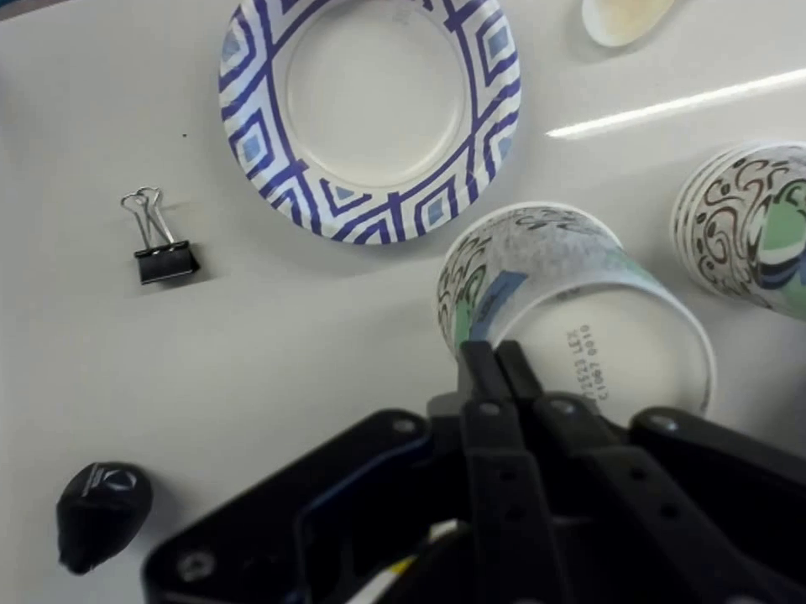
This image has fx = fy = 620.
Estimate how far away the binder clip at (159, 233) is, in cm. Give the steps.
Actual span ≈ 5.5 cm
Edges: (148, 187), (171, 277)
Span in pixels = √((171 - 148)² + (277 - 187)²) = 93 px
Distance = focal length × actual span / span in pixels = 620 × 5.5 / 93 = 36.7 cm
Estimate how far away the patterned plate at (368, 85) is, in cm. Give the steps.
Actual span ≈ 14.7 cm
Edges: (224, 122), (516, 122)
Span in pixels = 516 - 224 = 292 px
Distance = focal length × actual span / span in pixels = 620 × 14.7 / 292 = 31.2 cm
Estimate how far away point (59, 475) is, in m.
0.430
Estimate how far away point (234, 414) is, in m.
0.409
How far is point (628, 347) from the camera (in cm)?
17.6
